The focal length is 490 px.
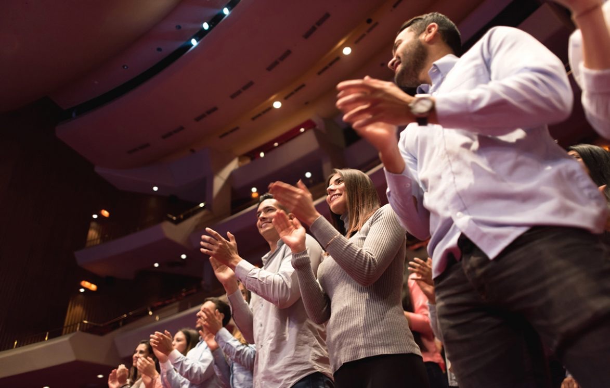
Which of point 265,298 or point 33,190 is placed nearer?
point 265,298

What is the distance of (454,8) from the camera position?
12750 millimetres

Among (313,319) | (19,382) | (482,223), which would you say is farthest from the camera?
(19,382)

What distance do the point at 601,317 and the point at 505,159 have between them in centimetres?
42

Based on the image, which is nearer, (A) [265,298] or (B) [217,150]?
(A) [265,298]

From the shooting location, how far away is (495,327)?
115 cm

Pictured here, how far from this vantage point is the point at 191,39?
14305mm

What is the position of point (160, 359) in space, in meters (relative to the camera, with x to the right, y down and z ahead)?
(-1.02, 1.16, 3.44)

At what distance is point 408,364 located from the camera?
67.9 inches

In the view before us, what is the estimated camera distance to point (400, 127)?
39.5 feet

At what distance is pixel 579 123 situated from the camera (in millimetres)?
10555

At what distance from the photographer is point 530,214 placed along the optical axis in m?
1.10

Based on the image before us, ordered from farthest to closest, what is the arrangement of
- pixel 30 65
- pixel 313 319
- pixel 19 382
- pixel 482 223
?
1. pixel 30 65
2. pixel 19 382
3. pixel 313 319
4. pixel 482 223

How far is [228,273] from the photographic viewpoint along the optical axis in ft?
8.93

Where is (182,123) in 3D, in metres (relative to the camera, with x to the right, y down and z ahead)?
(-3.90, -2.24, 15.61)

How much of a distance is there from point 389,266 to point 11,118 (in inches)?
690

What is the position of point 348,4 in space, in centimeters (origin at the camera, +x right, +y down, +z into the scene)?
(112, -488, 1265)

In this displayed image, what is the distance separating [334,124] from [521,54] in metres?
15.4

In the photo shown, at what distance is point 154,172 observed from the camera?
1716 cm

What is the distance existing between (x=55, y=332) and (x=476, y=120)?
46.4 ft

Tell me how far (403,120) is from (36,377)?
13976mm

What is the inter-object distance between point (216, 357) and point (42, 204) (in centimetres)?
1457

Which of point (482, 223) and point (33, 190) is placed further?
point (33, 190)
